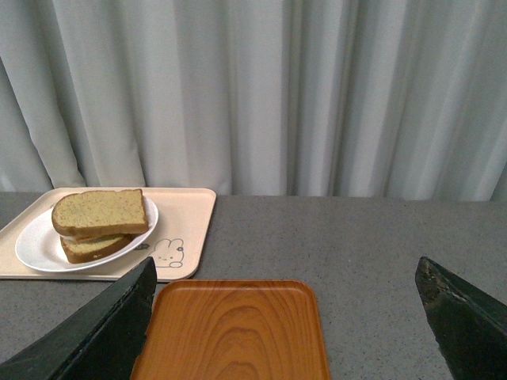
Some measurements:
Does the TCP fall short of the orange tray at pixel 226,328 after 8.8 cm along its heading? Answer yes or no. Yes.
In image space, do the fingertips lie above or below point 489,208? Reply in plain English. The fingertips appear below point 489,208 in the shot.
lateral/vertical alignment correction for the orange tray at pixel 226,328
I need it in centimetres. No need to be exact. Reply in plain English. That's 4 cm to the left and 28 cm down.
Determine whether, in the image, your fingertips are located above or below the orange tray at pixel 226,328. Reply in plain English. The fingertips appear above the orange tray at pixel 226,328 in the image.
